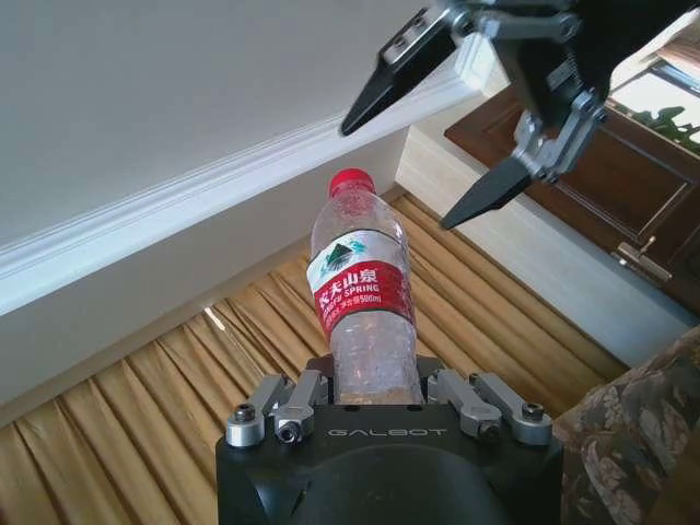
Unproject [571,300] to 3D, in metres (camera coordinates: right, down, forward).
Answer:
(1.166, 0.167, 2.272)

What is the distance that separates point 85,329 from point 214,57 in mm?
1240

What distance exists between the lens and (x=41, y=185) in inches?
58.52

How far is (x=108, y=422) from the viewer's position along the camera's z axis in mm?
2045

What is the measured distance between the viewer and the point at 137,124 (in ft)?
5.14

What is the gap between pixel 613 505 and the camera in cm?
122.3

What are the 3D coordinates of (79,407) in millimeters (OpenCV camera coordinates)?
(-1318, 671, 2067)

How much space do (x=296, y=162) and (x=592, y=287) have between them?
1.59 meters

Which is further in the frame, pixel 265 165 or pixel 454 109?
pixel 454 109

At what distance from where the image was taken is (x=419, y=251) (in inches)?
120.02

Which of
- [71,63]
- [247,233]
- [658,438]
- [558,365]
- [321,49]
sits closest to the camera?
[658,438]

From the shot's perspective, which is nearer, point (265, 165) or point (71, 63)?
point (71, 63)

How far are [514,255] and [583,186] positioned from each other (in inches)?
19.67

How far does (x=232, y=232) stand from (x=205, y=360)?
0.74 m

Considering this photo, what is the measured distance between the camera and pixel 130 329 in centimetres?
205.7

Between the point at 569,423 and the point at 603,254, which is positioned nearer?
the point at 569,423

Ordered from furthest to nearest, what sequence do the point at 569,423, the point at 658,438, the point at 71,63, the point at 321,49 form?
the point at 321,49 > the point at 569,423 > the point at 71,63 > the point at 658,438

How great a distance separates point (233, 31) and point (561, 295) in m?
2.00

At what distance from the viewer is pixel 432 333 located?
8.716ft

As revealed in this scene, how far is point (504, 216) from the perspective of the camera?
229.9 cm

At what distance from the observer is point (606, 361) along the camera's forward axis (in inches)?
103.70

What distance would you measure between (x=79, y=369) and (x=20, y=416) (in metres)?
0.32

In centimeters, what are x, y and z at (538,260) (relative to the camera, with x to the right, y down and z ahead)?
(100.1, -4.2, 229.8)
